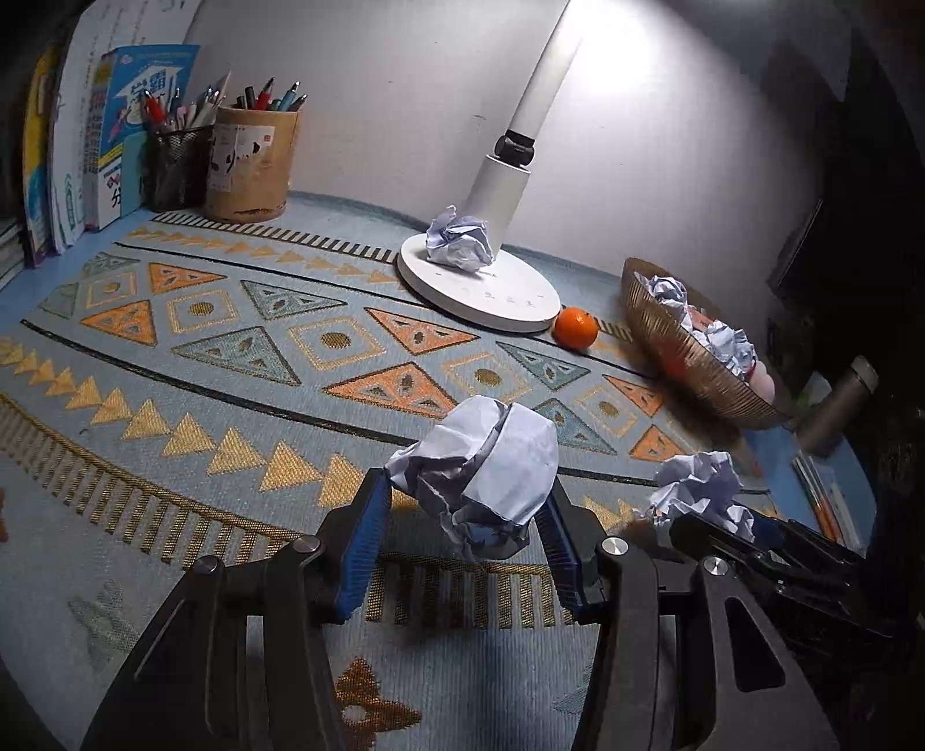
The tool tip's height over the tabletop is 0.03 meters.
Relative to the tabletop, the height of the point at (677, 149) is 0.23 meters.
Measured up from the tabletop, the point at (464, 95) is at 0.17 meters.
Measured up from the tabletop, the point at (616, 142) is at 0.19 meters.
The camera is 0.14 meters above the tabletop.
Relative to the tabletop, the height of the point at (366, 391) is 0.00 meters.
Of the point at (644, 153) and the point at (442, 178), the point at (644, 153) is higher.
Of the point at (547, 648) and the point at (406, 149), the point at (547, 648) is lower.
